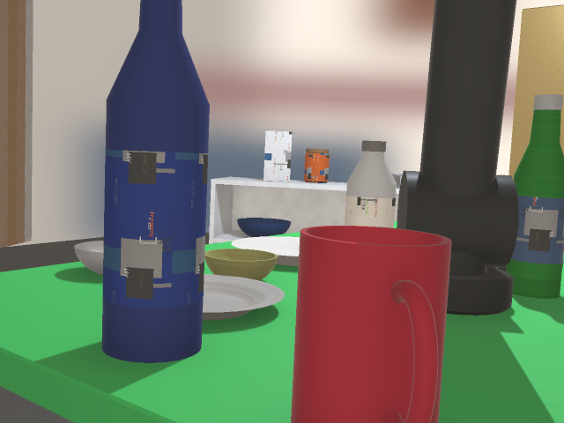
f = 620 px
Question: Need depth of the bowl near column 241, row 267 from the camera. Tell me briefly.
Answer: Close to 68.6 cm.

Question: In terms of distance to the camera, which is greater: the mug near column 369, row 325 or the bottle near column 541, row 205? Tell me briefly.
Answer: The bottle is further away.

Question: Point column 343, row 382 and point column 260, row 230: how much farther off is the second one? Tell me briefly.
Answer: 176.9 cm behind.

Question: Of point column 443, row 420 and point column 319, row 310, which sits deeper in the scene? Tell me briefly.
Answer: Looks like point column 443, row 420.

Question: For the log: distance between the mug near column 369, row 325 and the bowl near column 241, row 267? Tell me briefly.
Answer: About 40.2 cm, straight-line.

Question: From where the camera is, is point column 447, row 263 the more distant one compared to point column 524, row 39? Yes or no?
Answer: no

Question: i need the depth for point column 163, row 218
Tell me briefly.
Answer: The depth is 43.0 cm.

